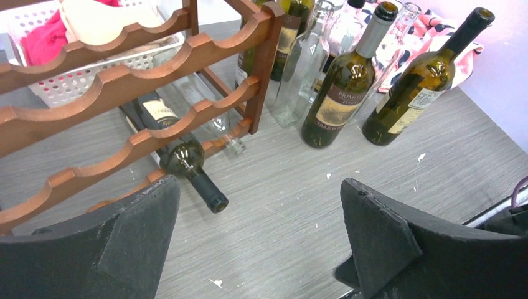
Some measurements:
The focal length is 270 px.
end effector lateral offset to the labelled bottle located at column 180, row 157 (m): left: 0.13
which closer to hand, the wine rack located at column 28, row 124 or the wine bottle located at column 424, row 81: wine rack
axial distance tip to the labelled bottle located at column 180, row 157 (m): 0.18
